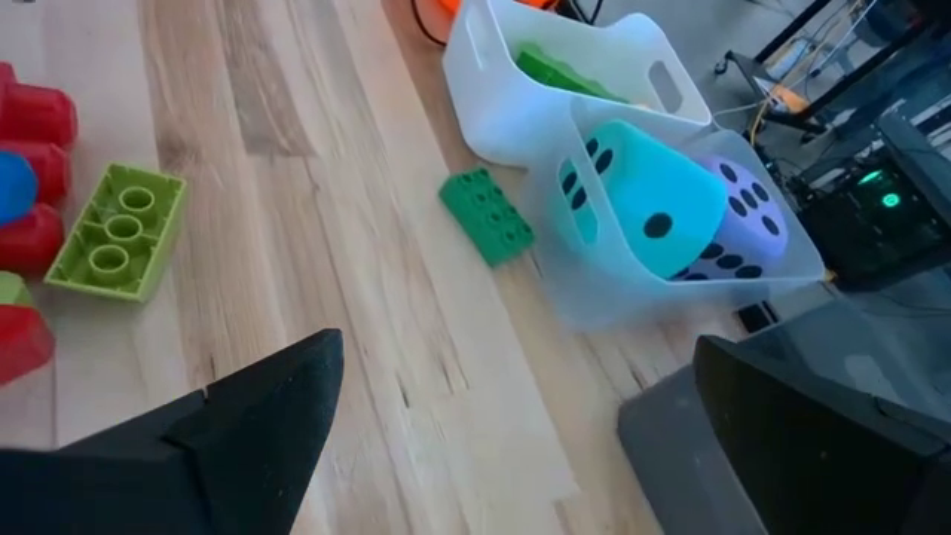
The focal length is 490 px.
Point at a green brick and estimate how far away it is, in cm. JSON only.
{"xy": [491, 220], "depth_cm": 30.6}
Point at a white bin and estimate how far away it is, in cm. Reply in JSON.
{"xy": [618, 54], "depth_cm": 44.5}
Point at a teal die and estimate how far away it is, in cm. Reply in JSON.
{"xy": [664, 193], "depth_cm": 27.9}
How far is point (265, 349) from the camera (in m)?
0.23
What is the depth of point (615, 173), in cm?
28.2
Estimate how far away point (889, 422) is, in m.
0.07
